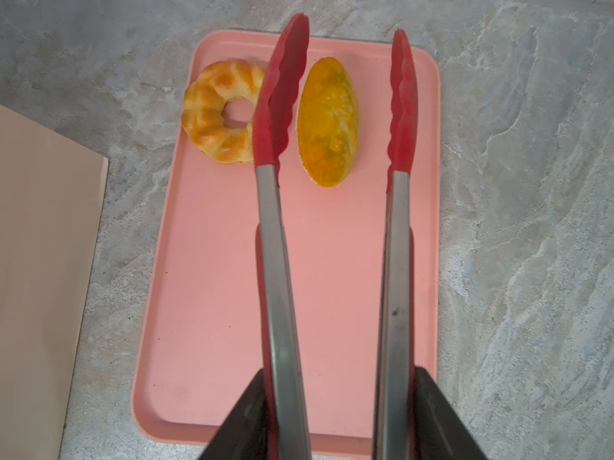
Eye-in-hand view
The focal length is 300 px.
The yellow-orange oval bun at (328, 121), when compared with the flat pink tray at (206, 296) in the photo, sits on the right.
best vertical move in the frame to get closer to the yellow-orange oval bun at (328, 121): up
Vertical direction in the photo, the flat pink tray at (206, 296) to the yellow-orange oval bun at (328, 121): up.
